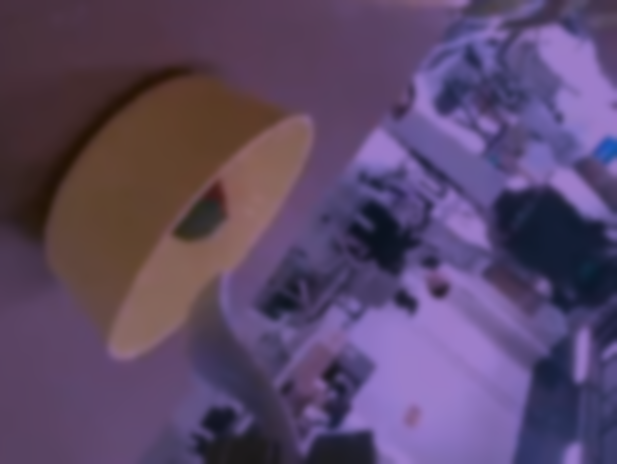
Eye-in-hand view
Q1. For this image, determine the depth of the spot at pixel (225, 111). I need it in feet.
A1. 0.8 feet

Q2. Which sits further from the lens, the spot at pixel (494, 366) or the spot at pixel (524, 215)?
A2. The spot at pixel (494, 366)

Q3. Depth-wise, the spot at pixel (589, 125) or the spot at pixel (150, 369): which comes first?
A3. The spot at pixel (150, 369)

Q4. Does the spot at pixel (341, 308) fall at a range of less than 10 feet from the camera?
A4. No

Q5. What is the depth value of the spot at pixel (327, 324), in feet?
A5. 9.0 feet

